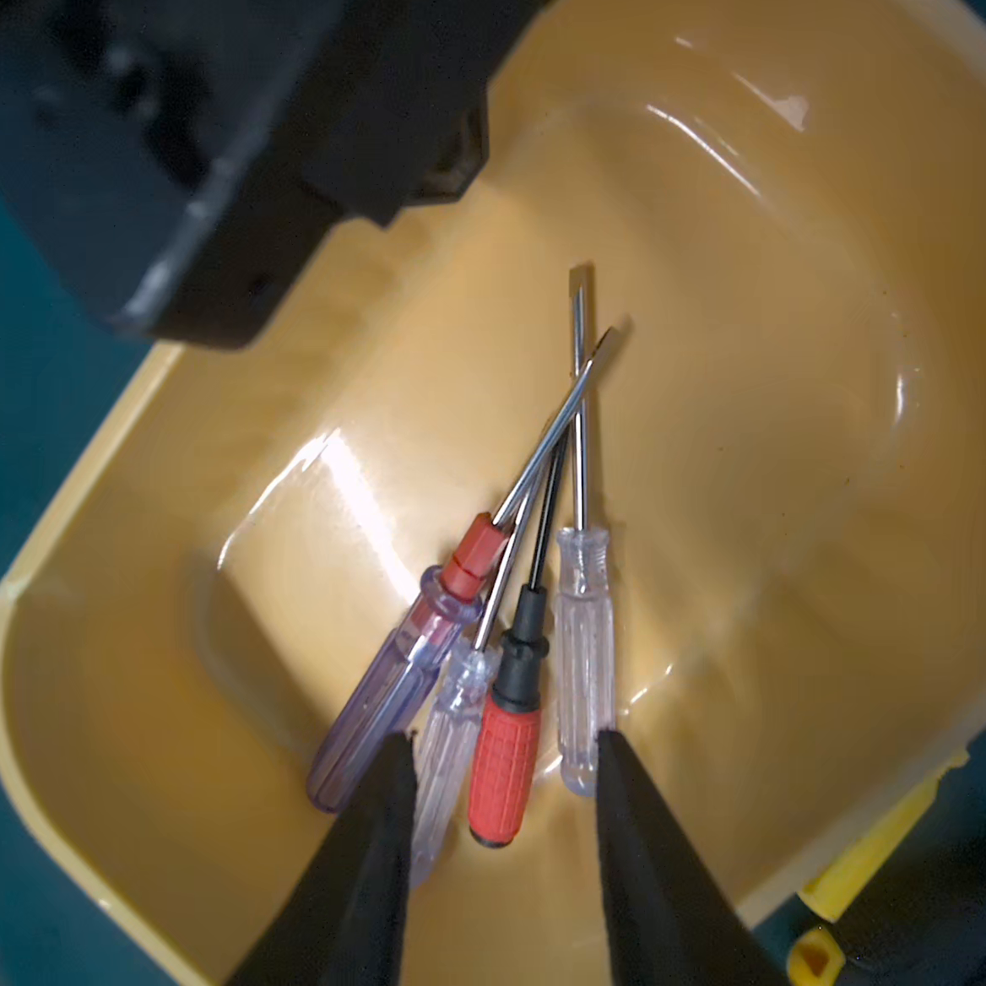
Operator: Is the pointing axis of your fingers within 3.9 centimeters of the long screwdriver located at (x=398, y=678)?
Robot: No.
